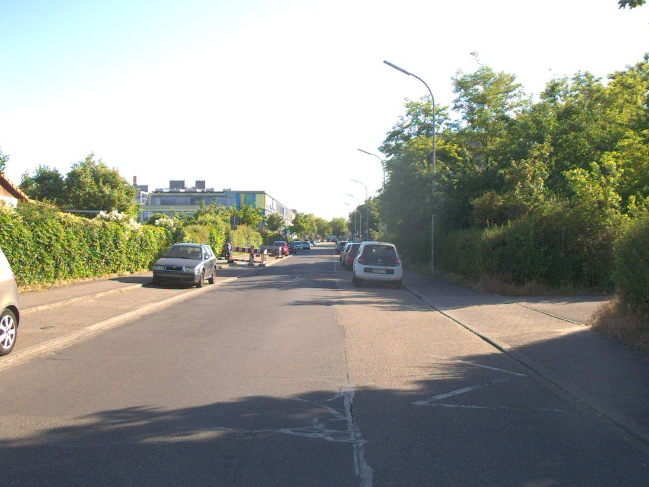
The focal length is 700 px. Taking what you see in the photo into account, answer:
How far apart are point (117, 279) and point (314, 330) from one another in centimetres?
1362

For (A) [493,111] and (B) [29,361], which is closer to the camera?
(B) [29,361]

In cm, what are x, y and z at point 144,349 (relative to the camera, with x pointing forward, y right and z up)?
(965, -251, -140)

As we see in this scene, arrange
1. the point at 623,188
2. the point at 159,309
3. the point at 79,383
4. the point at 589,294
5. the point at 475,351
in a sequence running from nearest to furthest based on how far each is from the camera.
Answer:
the point at 79,383, the point at 475,351, the point at 159,309, the point at 589,294, the point at 623,188

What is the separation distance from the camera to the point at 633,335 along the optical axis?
10276mm

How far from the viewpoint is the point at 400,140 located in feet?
137

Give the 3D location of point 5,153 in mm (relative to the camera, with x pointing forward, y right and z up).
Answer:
(18857, -8757, 2353)

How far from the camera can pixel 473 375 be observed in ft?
27.0

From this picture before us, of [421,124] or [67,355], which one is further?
[421,124]

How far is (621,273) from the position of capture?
11.2 m

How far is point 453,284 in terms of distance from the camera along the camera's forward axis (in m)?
25.2

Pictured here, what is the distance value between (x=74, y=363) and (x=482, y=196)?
2373 cm

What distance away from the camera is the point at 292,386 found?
23.7 ft

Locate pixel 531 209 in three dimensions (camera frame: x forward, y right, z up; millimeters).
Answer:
(20798, 6088, 938)

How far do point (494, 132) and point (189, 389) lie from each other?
130ft

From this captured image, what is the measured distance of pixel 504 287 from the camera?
2012cm

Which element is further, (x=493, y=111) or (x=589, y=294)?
(x=493, y=111)

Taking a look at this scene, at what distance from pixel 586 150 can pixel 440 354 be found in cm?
2168

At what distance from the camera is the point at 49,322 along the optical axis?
12.7 metres

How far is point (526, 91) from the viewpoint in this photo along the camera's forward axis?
47890 mm

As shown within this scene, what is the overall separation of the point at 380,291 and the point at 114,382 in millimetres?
16091

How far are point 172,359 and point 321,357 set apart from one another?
190 centimetres

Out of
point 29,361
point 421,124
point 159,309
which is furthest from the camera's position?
point 421,124
